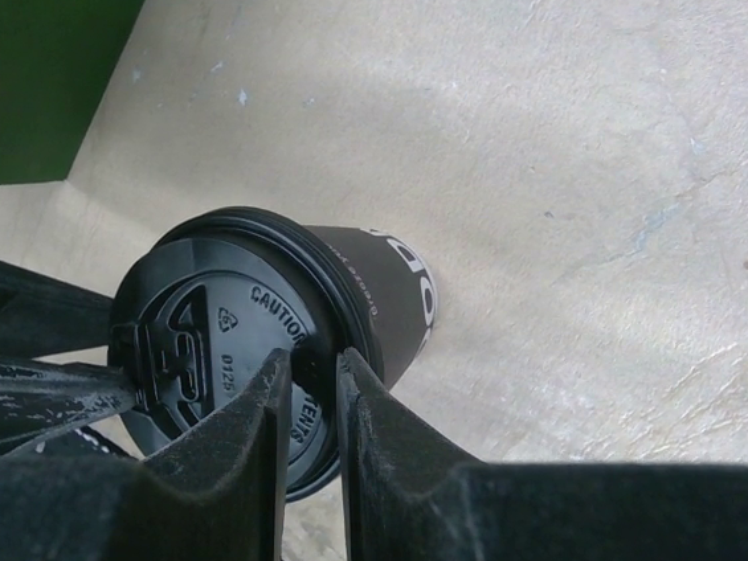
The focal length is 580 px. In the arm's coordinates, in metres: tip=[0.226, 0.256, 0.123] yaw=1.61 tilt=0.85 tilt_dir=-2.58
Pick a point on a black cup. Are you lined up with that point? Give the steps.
Black cup: at (252, 285)
Where the gripper would land if lowered vertically: (390, 322)
Gap right in the image ~ -0.017 m
Gap up in the image ~ 0.019 m
Image right, in the arm's axes = (cos(yaw), sin(yaw)) = (cos(1.61), sin(1.61)) = (-0.039, 0.999)
Image up, in the arm's axes = (-sin(yaw), cos(yaw)) = (-0.999, -0.039)
Move = gap right * image right + gap up * image up = -0.017 * (-0.039, 0.999) + 0.019 * (-0.999, -0.039) = (-0.018, -0.018) m
New position = tip + move = (0.226, 0.256) + (-0.018, -0.018) = (0.208, 0.238) m
Distance to move = sqrt((-0.018)**2 + (-0.018)**2) = 0.025 m
Lined up (within 0.02 m)? 0.025 >= 0.02, so no
